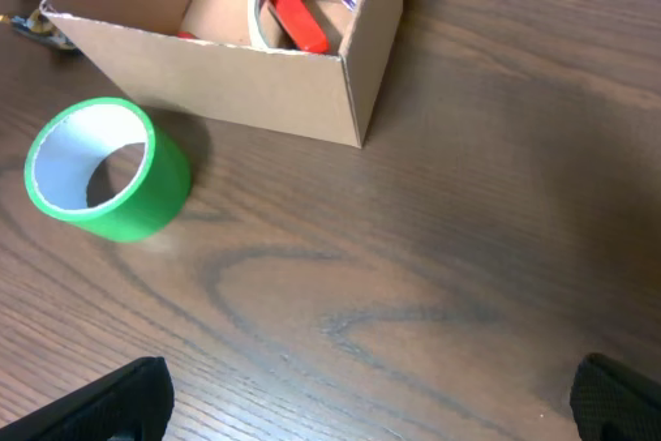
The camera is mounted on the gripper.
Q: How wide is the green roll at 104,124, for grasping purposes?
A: 10.0 centimeters.
